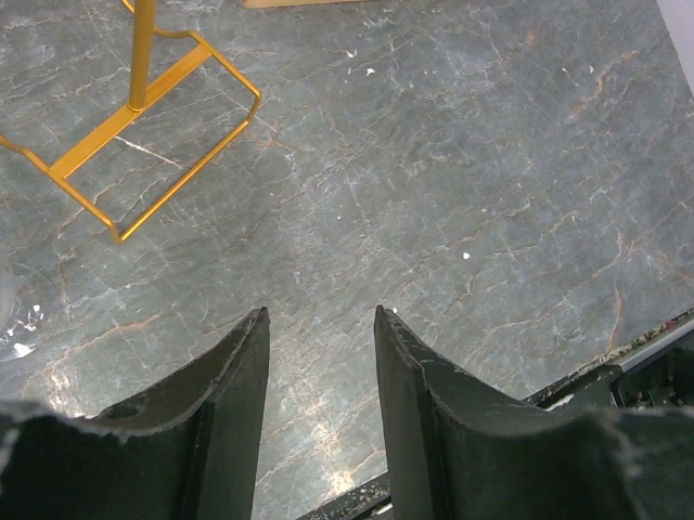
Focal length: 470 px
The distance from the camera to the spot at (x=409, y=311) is 429mm.
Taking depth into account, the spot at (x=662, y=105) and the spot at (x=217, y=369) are 739mm apart.
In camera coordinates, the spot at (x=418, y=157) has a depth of 464mm.
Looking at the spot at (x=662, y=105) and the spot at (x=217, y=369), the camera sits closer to the spot at (x=217, y=369).
